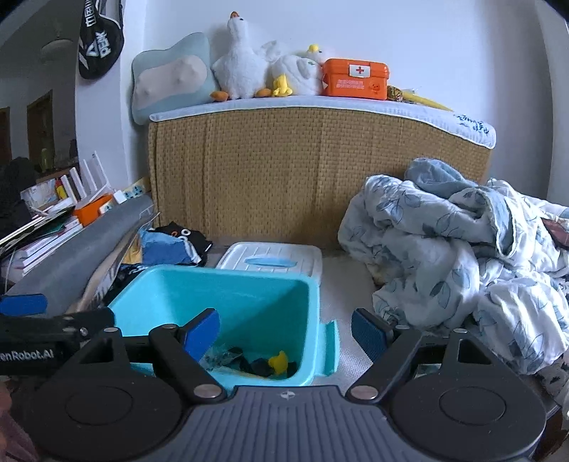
Input: Locate a rumpled leaf-print quilt with one point. It may not be in the frame, in which case answer "N/A".
Output: 455,256
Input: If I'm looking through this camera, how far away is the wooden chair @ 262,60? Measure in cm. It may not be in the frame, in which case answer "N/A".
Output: N/A
Input: Could you tell me how far apart point 125,333 and point 182,303 really are? Measure in cm.
Output: 11.2 cm
